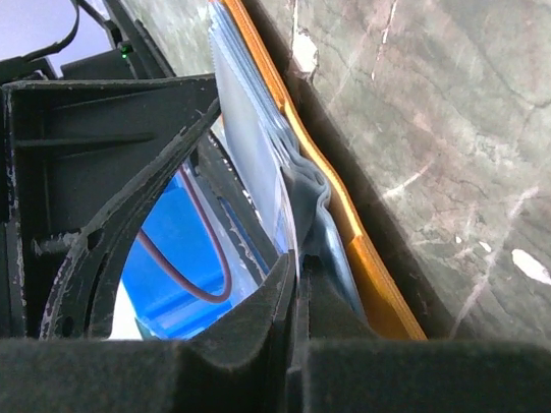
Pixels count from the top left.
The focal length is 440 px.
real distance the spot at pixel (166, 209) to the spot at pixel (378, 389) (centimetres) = 57
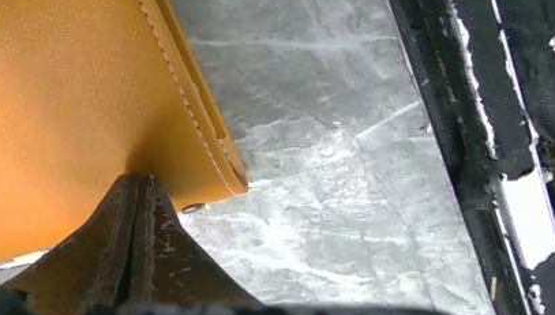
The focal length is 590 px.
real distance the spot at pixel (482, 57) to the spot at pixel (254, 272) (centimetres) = 9
